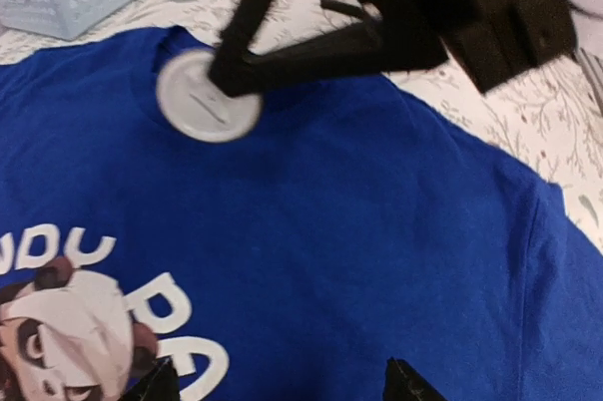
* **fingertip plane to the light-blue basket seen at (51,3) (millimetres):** 218
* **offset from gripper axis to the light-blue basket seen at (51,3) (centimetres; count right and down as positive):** [-21.0, -15.8]
